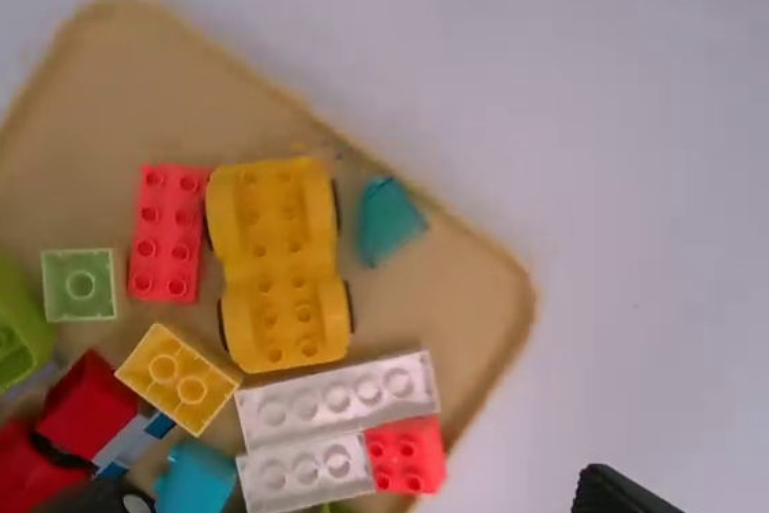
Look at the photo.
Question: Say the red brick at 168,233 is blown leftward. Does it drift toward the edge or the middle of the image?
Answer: the edge

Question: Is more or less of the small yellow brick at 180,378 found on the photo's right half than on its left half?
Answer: less

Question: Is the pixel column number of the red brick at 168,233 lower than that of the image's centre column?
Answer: yes

